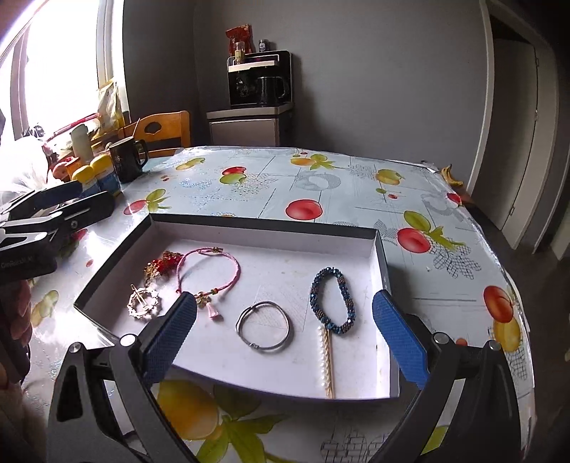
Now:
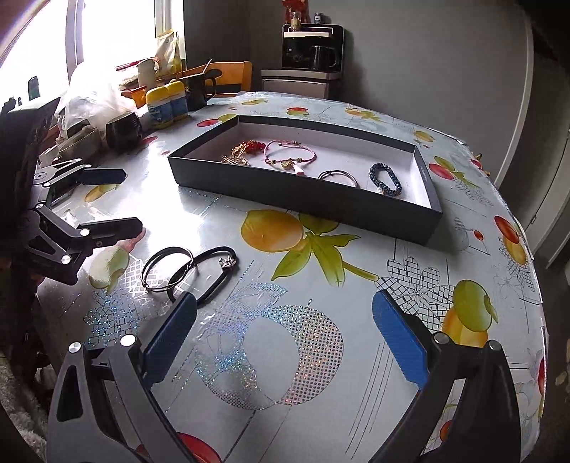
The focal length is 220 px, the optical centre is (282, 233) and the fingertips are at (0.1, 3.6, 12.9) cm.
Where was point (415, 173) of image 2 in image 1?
[377, 272]
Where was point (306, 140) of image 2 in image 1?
[230, 241]
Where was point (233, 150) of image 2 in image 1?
[146, 271]
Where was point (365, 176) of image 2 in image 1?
[304, 303]
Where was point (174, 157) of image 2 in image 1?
[76, 306]
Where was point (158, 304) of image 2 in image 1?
out of view
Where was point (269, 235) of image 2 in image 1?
[182, 419]
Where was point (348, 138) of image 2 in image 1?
[283, 234]
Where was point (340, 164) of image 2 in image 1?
[271, 278]
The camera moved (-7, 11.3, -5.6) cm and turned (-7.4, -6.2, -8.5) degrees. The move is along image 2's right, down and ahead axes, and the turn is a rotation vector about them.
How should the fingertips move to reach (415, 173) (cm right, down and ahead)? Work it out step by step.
Same point in image 1: (377, 272)
Lens distortion: too large to triangulate
Depth ≈ 24.3 cm
Right of the camera ≈ 17.6 cm
Down from the camera ≈ -7.9 cm
From the fingertips = (right, down, depth) − fingertips = (17.6, -7.9, 24.3) − (0.1, 3.6, 12.9) = (17.5, -11.5, 11.4) cm
Between the fingers? no
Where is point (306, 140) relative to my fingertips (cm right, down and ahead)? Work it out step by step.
Same point in image 1: (230, 241)
Lens distortion: too large to triangulate
Depth ≈ 32.2 cm
Right of the camera ≈ 3.7 cm
Down from the camera ≈ -14.6 cm
From the fingertips = (right, down, depth) − fingertips = (3.7, -14.6, 32.2) − (0.1, 3.6, 12.9) = (3.6, -18.2, 19.3) cm
Between the fingers? no
